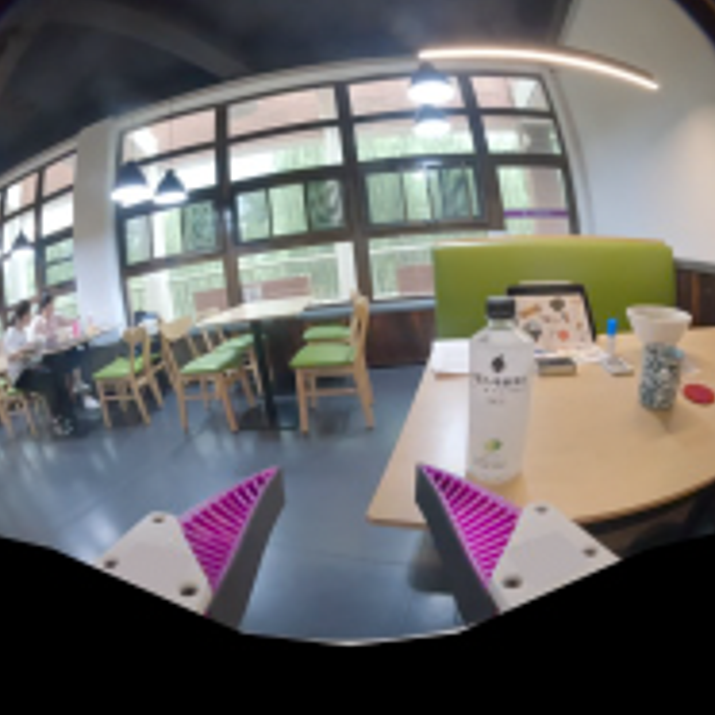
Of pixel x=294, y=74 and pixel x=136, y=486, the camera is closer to pixel x=136, y=486.
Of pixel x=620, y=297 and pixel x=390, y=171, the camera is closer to pixel x=620, y=297.
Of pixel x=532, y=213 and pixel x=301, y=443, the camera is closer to pixel x=301, y=443.
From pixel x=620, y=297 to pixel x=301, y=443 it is 1.94 meters.
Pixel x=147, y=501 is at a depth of 1.38 meters.
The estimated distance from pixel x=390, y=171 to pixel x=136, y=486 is 3.31 meters.
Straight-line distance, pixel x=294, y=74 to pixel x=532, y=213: 2.78 meters.
